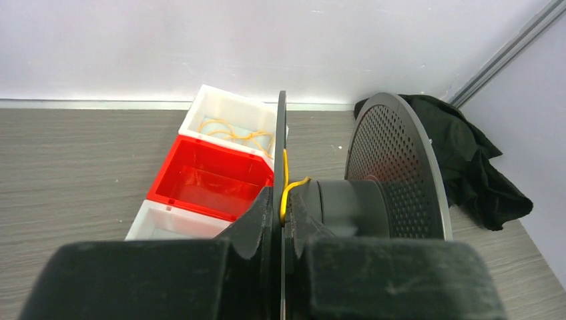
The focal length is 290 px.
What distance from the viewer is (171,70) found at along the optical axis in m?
0.55

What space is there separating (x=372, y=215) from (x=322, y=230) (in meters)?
0.08

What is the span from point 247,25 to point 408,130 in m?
0.44

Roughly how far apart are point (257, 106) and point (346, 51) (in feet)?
0.73

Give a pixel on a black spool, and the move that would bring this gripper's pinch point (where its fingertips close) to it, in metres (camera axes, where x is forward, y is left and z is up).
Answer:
[394, 167], offset (0.005, -0.063, 0.015)

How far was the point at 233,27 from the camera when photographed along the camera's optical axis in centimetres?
49.9

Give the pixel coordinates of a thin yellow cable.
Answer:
(287, 190)

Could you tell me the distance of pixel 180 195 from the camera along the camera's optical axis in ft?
1.60

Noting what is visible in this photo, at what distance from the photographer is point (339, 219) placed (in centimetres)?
16.4

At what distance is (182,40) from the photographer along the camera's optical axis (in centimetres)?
50.0

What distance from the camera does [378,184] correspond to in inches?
6.78

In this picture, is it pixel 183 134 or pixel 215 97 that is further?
pixel 215 97

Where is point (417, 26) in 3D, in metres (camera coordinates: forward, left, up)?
(0.581, -0.273, 0.275)

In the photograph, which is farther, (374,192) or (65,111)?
(65,111)

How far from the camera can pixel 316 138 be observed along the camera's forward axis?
63.7cm

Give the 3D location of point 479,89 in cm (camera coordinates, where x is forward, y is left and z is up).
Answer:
(76.7, -52.8, 19.6)

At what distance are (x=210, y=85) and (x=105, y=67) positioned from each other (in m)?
0.19

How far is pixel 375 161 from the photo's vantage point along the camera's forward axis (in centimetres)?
18.0

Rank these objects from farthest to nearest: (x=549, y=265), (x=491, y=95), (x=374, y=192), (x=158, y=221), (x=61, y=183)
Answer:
1. (x=491, y=95)
2. (x=549, y=265)
3. (x=61, y=183)
4. (x=158, y=221)
5. (x=374, y=192)
